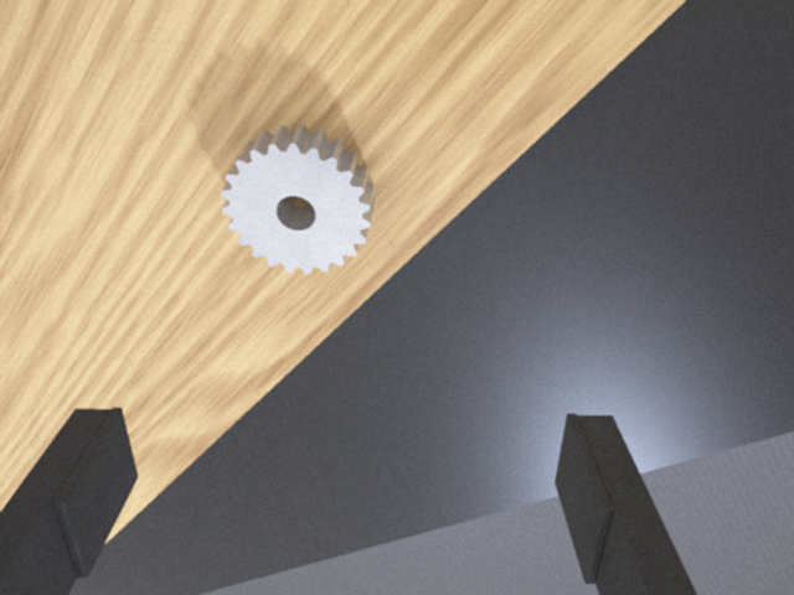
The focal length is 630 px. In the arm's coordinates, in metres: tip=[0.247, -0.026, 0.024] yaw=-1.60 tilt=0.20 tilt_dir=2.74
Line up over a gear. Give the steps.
Gear: pixel (310, 179)
Going straight down, the gripper lands at: (390, 192)
Gap right in the image ≈ -0.025 m
Gap up in the image ≈ 0.011 m
Image right, in the arm's axes = (cos(yaw), sin(yaw)) = (cos(-1.60), sin(-1.60)) = (-0.029, -1.000)
Image up, in the arm's axes = (-sin(yaw), cos(yaw)) = (1.000, -0.029)
Move = gap right × image right + gap up × image up = -0.025 × (-0.029, -1.000) + 0.011 × (1.000, -0.029) = (0.012, 0.025) m
Goal = tip + move = (0.247, -0.026) + (0.012, 0.025) = (0.259, -0.001) m
Distance to move = √(0.012² + 0.025²) = 0.028 m
Lined up before the move (within 0.02 m)? 0.028 ≥ 0.02, so no
